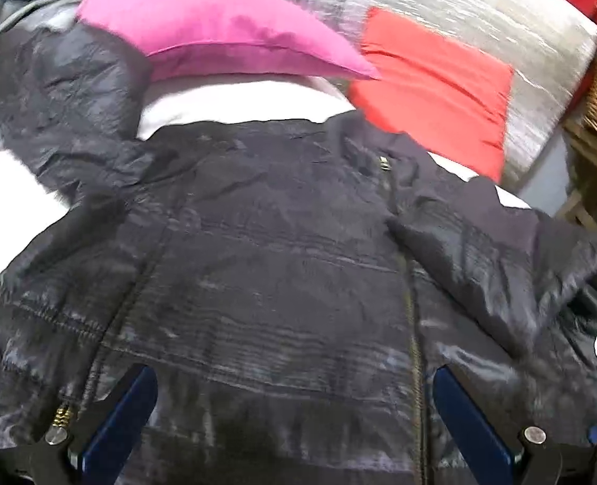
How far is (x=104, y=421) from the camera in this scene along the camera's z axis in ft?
0.212

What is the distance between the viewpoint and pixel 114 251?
6.89 inches

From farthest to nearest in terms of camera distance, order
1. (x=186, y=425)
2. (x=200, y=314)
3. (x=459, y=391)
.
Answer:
(x=200, y=314)
(x=186, y=425)
(x=459, y=391)

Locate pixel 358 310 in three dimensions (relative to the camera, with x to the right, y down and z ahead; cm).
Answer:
(3.8, 4.2, 19.7)

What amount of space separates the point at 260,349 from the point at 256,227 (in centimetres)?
9.7

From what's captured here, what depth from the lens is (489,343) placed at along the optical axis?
199mm

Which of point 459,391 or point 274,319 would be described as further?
point 274,319

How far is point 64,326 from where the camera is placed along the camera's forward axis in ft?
0.411

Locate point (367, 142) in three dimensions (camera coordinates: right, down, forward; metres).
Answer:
(0.091, -0.133, 0.407)

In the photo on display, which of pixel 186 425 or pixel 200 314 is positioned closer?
pixel 186 425

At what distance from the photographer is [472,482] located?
0.400 feet

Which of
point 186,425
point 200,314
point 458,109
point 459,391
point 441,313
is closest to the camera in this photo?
point 459,391

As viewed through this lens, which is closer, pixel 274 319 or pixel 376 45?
pixel 274 319

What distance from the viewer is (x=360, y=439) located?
132mm

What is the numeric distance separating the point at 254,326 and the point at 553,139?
3.478 ft

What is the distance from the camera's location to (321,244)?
0.778ft

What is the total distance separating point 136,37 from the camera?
23.4cm

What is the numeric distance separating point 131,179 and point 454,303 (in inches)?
10.62

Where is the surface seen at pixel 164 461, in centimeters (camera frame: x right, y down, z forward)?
(-5.6, 9.0, 10.3)

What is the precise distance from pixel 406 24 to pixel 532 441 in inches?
31.39

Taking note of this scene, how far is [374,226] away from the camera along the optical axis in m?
0.275

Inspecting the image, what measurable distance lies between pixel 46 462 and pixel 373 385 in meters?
0.153

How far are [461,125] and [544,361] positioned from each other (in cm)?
53.8
